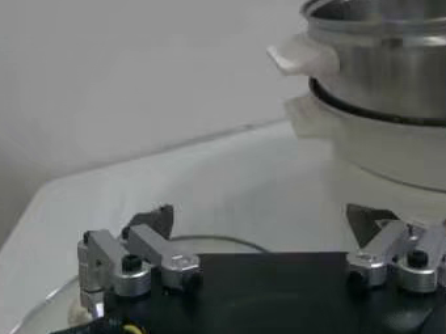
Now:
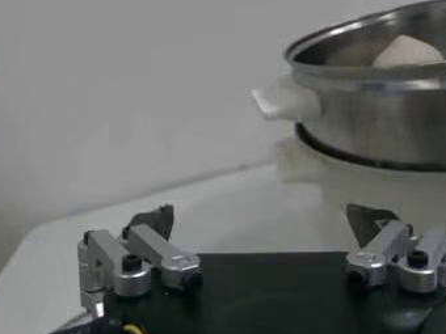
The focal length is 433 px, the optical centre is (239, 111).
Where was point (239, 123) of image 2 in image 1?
[248, 83]
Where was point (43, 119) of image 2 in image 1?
[53, 77]
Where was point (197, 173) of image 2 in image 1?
[206, 132]
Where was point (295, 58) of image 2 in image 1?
[313, 14]
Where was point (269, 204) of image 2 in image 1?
[278, 163]
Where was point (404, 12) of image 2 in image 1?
out of view
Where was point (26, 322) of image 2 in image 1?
[44, 271]
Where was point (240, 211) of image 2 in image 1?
[249, 169]
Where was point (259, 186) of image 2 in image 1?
[267, 146]
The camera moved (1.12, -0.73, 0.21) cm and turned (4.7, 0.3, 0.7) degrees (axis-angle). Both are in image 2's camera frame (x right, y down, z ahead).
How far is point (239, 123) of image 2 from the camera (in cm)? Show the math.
In image 1: (248, 83)
Lens distortion: small
With the camera's turn undone = (248, 83) rotated by (-4.7, -0.3, -0.7) degrees = (246, 118)
Shift in x = 246 - 239 = 7 px, too small to triangulate
Depth by eye ≈ 69.6 cm
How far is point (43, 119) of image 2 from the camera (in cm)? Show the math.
In image 1: (53, 77)
Lens distortion: small
With the camera's turn undone = (53, 77) rotated by (-4.7, -0.3, -0.7) degrees = (51, 115)
Shift in x = 51 - 43 = 8 px, too small to triangulate
Depth by eye ≈ 65.5 cm
